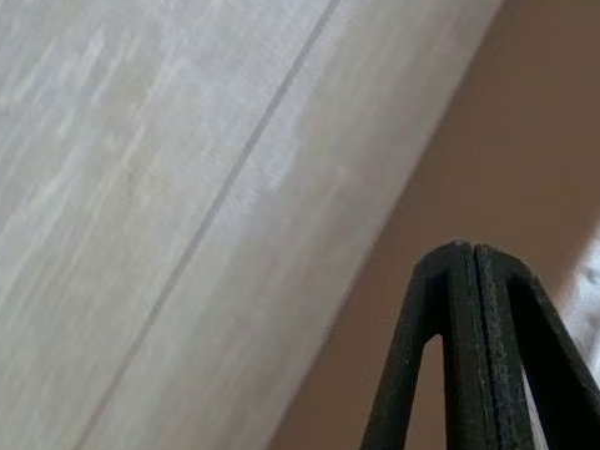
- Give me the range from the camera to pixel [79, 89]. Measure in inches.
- 12 in
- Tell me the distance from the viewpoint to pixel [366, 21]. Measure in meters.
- 0.34 m
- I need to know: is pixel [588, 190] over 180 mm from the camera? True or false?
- true
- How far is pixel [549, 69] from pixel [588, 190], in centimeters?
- 7 cm
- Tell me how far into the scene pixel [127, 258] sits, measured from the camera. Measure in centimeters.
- 33 cm
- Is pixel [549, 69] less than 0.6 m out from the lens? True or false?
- true
